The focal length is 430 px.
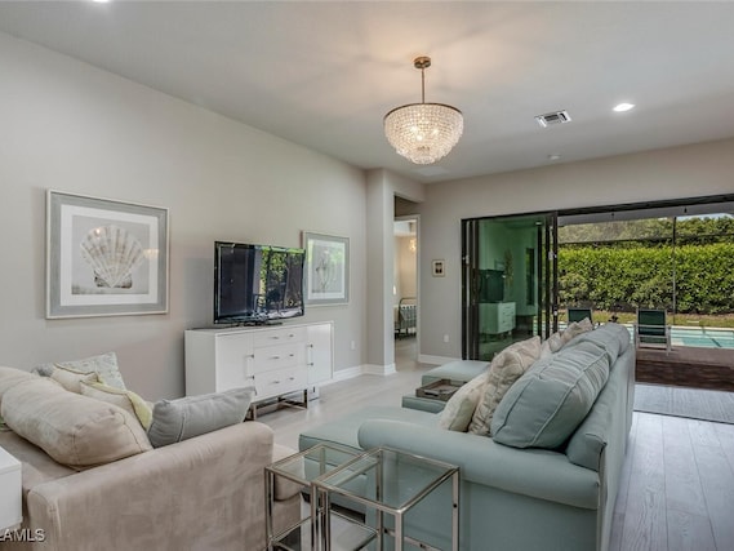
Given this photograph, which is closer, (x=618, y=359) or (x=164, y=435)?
(x=164, y=435)

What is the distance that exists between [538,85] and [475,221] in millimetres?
3145

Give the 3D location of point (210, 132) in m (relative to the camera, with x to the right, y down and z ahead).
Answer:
(-1.46, -1.34, 4.04)

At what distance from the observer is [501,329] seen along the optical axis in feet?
21.4

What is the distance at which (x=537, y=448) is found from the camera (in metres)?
1.50

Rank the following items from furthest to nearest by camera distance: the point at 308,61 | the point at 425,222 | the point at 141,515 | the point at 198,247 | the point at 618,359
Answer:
the point at 425,222, the point at 198,247, the point at 308,61, the point at 618,359, the point at 141,515

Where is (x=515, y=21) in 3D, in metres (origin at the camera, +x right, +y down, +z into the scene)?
(0.91, -1.56, 2.63)

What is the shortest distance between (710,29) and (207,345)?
4.16 m

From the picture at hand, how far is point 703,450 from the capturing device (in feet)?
10.3

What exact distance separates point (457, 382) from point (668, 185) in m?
3.75

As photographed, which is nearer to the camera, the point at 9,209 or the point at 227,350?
the point at 9,209

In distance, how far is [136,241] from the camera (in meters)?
3.46

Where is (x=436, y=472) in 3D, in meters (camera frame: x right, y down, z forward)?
(0.25, 0.71, 1.54)

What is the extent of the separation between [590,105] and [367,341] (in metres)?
3.82

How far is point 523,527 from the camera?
143 centimetres

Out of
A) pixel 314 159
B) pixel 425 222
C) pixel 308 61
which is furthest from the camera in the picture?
pixel 425 222

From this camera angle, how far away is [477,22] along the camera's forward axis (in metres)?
2.64

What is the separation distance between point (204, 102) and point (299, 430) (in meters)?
2.98

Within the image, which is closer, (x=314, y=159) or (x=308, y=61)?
(x=308, y=61)

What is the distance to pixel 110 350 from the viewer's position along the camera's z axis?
3290 mm

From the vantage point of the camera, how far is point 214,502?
1.59 meters

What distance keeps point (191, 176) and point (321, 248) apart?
181 cm

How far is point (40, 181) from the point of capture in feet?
9.63
